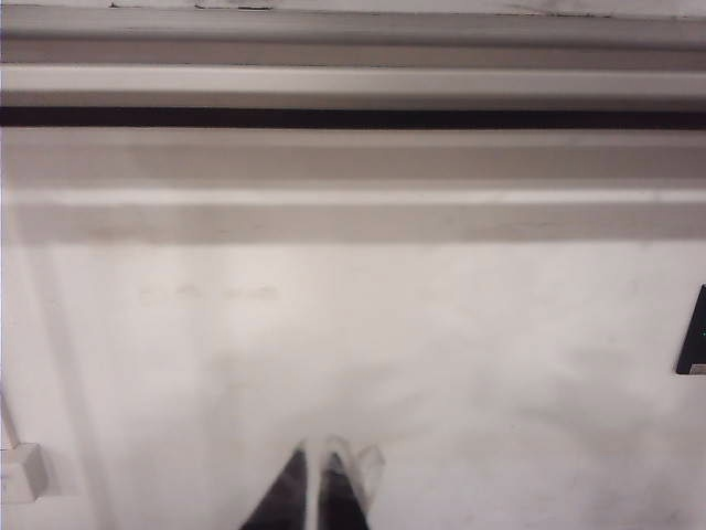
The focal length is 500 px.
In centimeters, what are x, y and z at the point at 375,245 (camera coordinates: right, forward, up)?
(1.2, 44.5, 1.8)

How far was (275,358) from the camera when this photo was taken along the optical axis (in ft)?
1.60

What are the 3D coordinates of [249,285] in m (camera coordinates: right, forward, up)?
(-0.102, 0.454, -0.017)

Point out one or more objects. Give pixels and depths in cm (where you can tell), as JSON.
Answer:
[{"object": "small white box", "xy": [20, 474], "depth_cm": 50.7}, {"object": "ledge", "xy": [353, 83]}]

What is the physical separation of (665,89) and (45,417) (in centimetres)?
60.8

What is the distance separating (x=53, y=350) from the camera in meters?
0.47

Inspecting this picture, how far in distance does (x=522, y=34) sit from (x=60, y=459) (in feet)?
1.91

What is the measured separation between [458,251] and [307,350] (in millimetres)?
174

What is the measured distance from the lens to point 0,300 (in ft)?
1.45

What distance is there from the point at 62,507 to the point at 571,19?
0.67 meters

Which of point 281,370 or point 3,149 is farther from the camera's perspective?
point 281,370

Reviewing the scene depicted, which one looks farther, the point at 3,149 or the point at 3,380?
the point at 3,380

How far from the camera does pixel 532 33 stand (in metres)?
0.32

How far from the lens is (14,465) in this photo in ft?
1.64

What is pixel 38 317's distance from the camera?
45.4 cm

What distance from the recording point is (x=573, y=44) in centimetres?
32.4

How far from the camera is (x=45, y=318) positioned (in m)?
0.46
